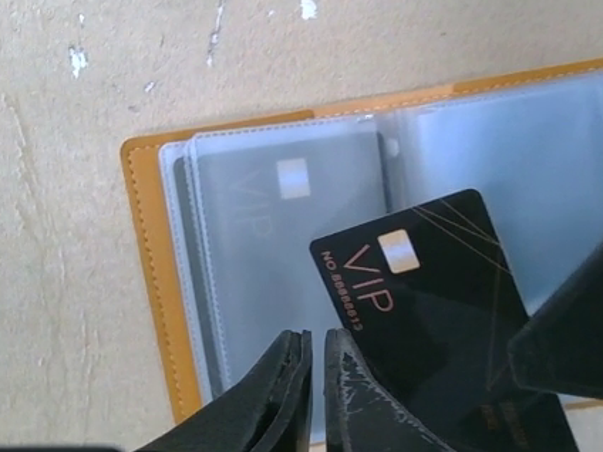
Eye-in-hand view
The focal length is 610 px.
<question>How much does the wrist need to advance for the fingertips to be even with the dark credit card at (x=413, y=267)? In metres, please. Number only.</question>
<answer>0.017</answer>
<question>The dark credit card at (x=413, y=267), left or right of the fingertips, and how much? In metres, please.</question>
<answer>right 0.024</answer>
